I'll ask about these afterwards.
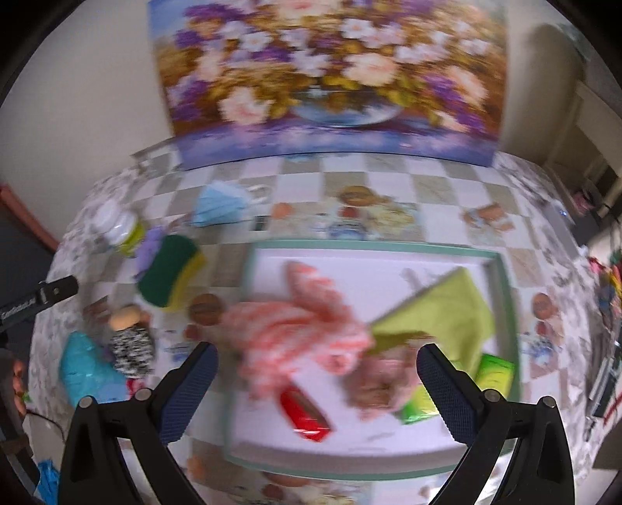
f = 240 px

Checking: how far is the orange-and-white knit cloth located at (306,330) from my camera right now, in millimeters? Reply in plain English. 187 mm, roughly.
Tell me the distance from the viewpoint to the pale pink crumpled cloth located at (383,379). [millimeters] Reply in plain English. Roughly 173 mm from the viewpoint.
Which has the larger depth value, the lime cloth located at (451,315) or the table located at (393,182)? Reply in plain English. The table is farther.
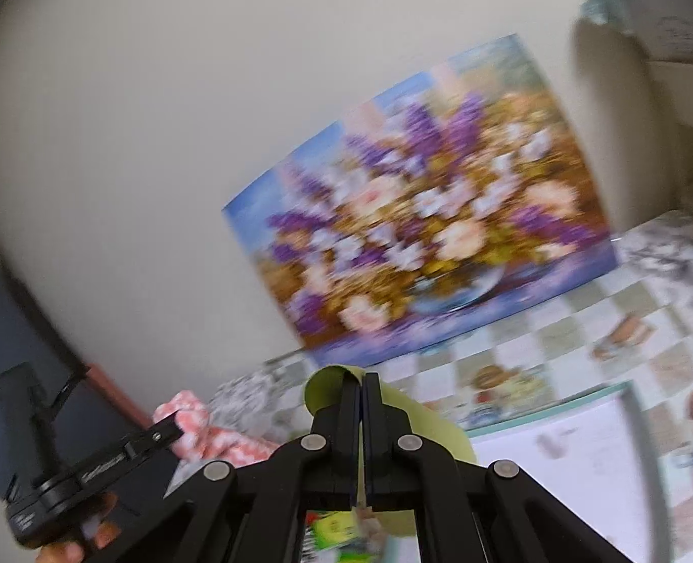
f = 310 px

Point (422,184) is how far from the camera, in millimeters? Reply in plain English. It's about 429 mm away.
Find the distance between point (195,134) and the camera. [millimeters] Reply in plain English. It's about 531 mm away.
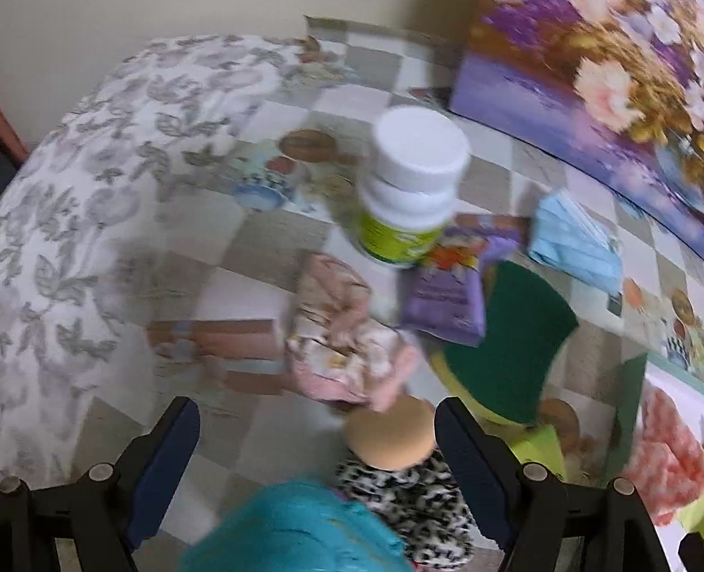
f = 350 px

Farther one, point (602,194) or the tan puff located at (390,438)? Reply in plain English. Point (602,194) is further away.
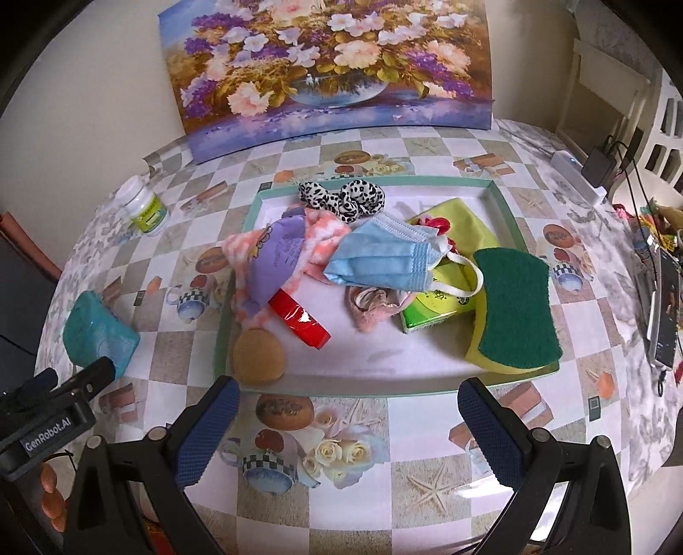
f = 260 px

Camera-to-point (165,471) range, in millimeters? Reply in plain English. That's 46 mm.
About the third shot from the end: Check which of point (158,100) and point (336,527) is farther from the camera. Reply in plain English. My answer is point (158,100).
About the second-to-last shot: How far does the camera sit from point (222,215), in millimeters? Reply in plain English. 252 mm from the camera.
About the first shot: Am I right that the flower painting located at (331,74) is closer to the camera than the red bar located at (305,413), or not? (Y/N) N
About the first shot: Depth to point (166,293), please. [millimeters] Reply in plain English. 244 mm.
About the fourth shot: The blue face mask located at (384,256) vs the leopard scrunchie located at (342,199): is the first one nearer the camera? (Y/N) Y
